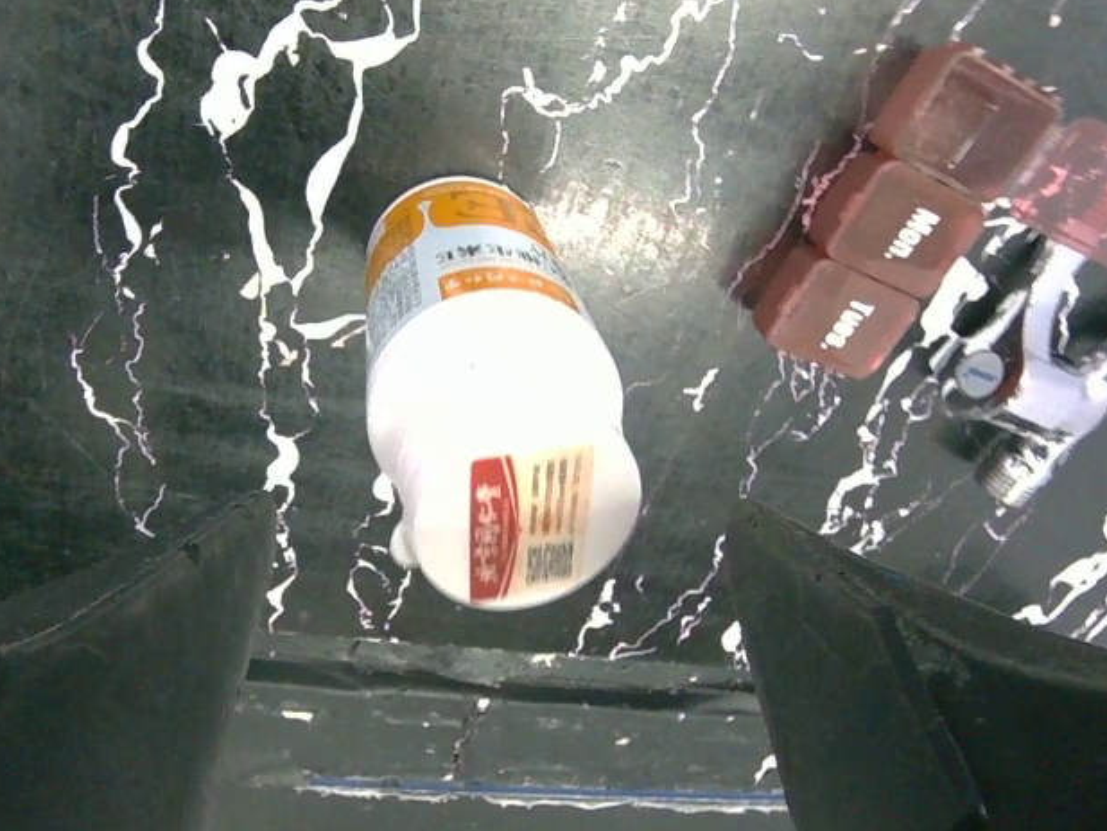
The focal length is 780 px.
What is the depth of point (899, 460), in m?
0.284
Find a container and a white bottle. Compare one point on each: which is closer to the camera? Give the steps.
Container: at (894, 227), depth ≈ 20.3 cm
White bottle: at (503, 456), depth ≈ 11.8 cm
Compare the depths: 11.8 < 20.3
Answer: white bottle
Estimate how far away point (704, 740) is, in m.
0.376
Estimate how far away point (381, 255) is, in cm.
18.1
